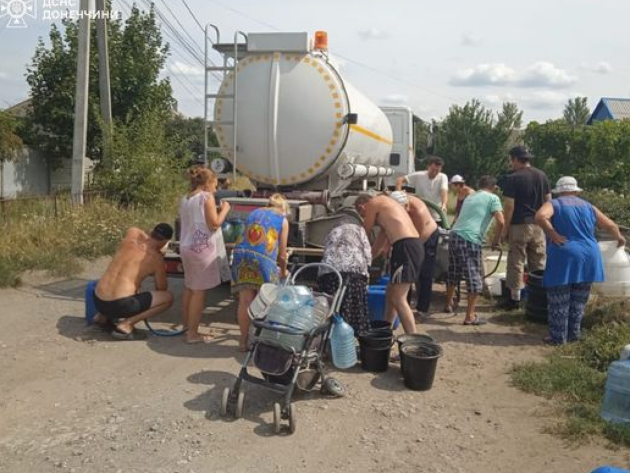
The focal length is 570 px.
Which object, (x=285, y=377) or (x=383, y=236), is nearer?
(x=285, y=377)

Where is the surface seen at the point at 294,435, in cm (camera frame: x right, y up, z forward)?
(-14, -136, 395)

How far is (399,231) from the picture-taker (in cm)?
544

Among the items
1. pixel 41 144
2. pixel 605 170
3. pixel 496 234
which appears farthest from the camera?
pixel 41 144

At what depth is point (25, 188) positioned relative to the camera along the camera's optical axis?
16.6 meters

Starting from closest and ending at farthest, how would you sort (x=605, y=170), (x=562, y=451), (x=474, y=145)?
(x=562, y=451) → (x=605, y=170) → (x=474, y=145)

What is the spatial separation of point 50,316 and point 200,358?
2.34m

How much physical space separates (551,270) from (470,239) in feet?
3.65

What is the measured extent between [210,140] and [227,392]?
13.7ft

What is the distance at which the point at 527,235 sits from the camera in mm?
6974

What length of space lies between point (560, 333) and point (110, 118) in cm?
1028

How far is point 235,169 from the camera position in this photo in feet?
23.5

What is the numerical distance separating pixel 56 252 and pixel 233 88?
13.9 feet

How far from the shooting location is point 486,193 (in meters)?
6.89

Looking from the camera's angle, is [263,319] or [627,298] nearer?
[263,319]

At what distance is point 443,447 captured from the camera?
3.85 m

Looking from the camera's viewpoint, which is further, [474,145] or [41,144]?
[474,145]

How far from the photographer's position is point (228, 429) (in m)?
4.02

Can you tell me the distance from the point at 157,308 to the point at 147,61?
1074 centimetres

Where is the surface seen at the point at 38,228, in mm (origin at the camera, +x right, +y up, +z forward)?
(-4542, 127, 9508)

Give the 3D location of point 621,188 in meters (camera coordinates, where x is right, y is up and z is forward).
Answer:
(6.77, 1.06, 12.57)

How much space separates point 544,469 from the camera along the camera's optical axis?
3.58 meters

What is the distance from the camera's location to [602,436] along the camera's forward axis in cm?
396
